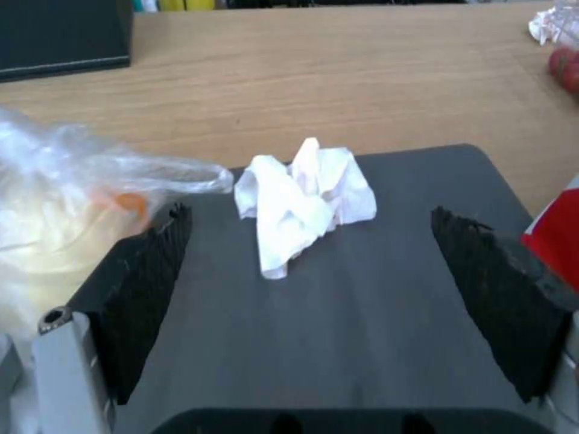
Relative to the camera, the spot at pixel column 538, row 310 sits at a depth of 3.0 inches.
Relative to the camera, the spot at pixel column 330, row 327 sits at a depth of 7.0 inches.
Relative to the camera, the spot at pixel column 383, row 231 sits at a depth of 8.6 inches.
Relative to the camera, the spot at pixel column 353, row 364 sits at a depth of 6.5 inches.
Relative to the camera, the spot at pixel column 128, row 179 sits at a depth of 6.0 inches.
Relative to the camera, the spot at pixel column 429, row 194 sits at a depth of 9.5 inches.
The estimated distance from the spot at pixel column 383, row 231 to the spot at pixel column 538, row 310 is 5.6 inches.
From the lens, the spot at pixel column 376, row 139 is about 11.0 inches away.
